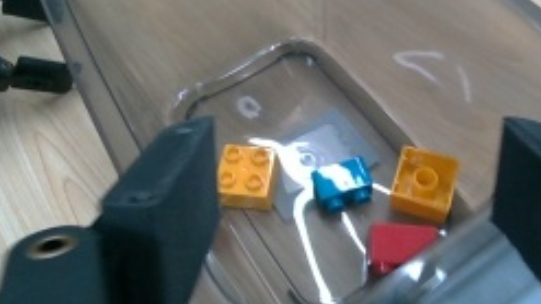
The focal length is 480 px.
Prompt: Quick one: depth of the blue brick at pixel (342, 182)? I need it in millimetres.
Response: ~271 millimetres

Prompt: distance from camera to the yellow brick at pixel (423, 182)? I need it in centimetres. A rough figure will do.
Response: ~27 centimetres

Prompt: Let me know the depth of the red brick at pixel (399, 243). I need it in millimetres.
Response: ~232 millimetres

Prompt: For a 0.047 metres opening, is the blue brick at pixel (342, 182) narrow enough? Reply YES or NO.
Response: YES

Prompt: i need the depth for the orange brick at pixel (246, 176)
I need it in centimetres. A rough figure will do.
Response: ~27 centimetres

